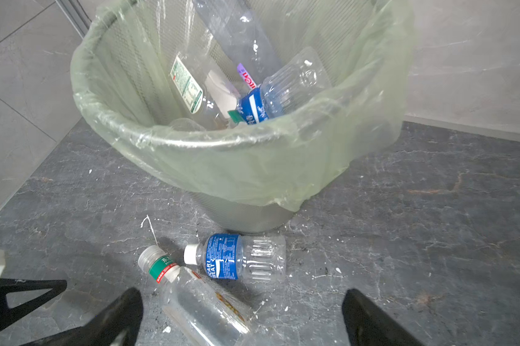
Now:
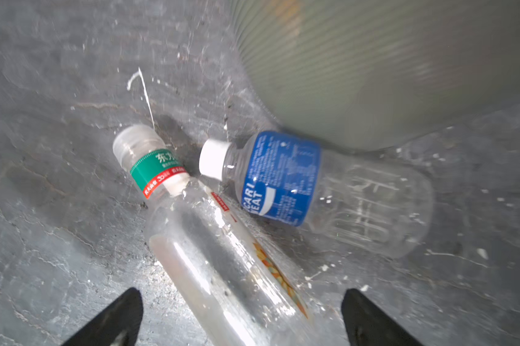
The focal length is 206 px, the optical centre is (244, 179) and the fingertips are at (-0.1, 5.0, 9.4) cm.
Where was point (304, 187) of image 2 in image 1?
[231, 256]
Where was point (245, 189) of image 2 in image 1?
[206, 264]
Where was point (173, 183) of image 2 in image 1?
[170, 273]
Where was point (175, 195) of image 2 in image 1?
[172, 281]
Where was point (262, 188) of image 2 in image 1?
[213, 261]
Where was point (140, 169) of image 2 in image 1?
[153, 269]
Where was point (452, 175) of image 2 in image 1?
[313, 233]
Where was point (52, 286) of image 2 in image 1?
out of view
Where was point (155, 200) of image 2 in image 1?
[161, 286]
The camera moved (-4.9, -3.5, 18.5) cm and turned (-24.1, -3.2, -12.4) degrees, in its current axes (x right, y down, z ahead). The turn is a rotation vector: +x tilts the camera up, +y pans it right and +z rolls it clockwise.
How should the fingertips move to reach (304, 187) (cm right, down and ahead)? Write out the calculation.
Same point in image 1: (231, 256)
Lens distortion: small
Without the rotation = (231, 256) rotated by (24.1, 3.2, 12.4) degrees = (237, 164)
Shift in x = 237 − 304 = -67 px
Pixels from centre = 237 − 244 = -7 px
Depth = (focal length × move right − pixels from centre × move ahead) / shift = (206 × (-4.9) − (-7) × 18.5) / (-67) = (-1009.4 − (-129.5)) / (-67) = -879.9 / (-67) = 13.1 cm
Right of the camera = (x − centre x) × depth / focal length = (304 − 244) × 13.1 / 206 = 3.8 cm
Down from the camera = (y − centre y) × depth / focal length = (187 − 179) × 13.1 / 206 = 0.5 cm
Offset = (right, down, depth) − fingertips = (3.8, 0.5, 13.1) − (-0.1, 5.0, 9.4) = (3.9, -4.5, 3.7) cm
Would the fingertips close on that exact spot? no
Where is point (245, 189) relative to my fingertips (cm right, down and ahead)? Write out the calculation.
Same point in image 1: (206, 264)
Lens distortion: small
Without the rotation = (206, 264) rotated by (24.1, 3.2, 12.4) degrees = (213, 165)
Shift in x = 213 − 245 = -32 px
Pixels from centre = 213 − 244 = -31 px
Depth = (focal length × move right − pixels from centre × move ahead) / shift = (206 × (-4.9) − (-31) × 18.5) / (-32) = (-1009.4 − (-573.5)) / (-32) = -435.9 / (-32) = 13.6 cm
Right of the camera = (x − centre x) × depth / focal length = (245 − 244) × 13.6 / 206 = 0.1 cm
Down from the camera = (y − centre y) × depth / focal length = (189 − 179) × 13.6 / 206 = 0.7 cm
Offset = (right, down, depth) − fingertips = (0.1, 0.7, 13.6) − (-0.1, 5.0, 9.4) = (0.2, -4.3, 4.2) cm
Would the fingertips close on that exact spot? no
